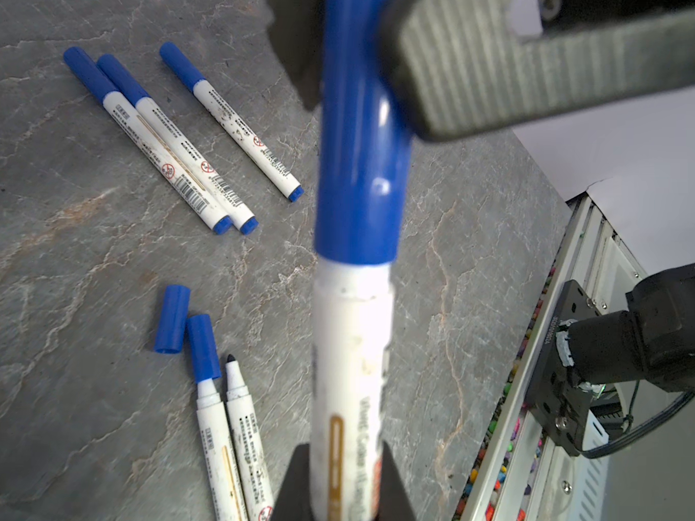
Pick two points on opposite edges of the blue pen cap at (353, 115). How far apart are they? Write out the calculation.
Real size ~ 1.1 cm
Endpoints: (322, 114), (405, 118)
Size in the image = sqrt((405 - 322)**2 + (118 - 114)**2) = 83 px
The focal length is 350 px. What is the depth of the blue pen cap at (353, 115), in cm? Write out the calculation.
Depth = focal length * real size / size in the image = 350 * 1.1 / 83 = 4.6 cm
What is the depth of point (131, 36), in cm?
24.7
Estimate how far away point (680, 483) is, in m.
0.397
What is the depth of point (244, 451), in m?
0.181
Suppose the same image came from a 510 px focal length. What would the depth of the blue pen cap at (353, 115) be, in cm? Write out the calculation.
Depth = focal length * real size / size in the image = 510 * 1.1 / 83 = 6.8 cm
